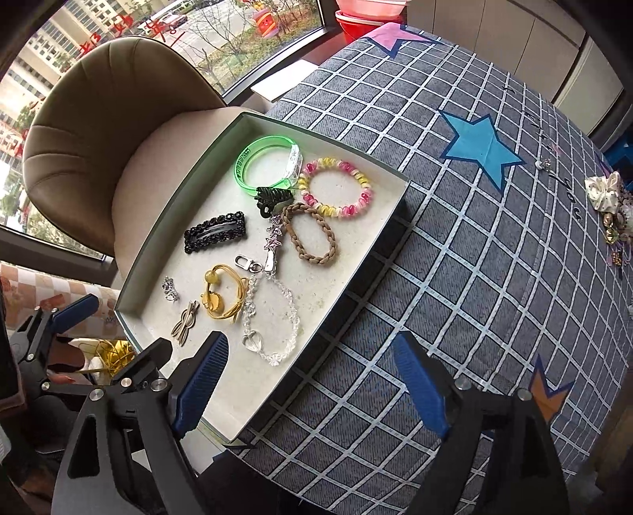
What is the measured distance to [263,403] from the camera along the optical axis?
7.00 inches

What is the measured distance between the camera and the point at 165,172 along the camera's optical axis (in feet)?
1.490

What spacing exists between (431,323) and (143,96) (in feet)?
2.526

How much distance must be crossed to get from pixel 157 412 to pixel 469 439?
10.0 centimetres

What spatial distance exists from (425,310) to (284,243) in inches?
5.71

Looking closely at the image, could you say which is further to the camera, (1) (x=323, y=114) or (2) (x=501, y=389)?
(1) (x=323, y=114)

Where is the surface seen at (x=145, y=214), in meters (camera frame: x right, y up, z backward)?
(-0.366, 0.126, -0.443)

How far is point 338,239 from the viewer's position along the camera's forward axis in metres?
0.222

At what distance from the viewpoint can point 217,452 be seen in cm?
74.3

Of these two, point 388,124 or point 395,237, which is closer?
point 395,237

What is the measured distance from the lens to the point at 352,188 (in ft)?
0.749

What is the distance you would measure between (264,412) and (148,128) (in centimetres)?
74.7

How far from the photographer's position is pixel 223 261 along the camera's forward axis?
239 millimetres

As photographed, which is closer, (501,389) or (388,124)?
(501,389)

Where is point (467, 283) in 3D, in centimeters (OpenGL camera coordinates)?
(14.8, -1.2, -19.5)

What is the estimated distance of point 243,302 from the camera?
0.731 feet

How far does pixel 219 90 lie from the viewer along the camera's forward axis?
2.627 ft

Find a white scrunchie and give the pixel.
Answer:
(605, 194)

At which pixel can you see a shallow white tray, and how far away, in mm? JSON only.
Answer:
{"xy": [356, 245], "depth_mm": 219}
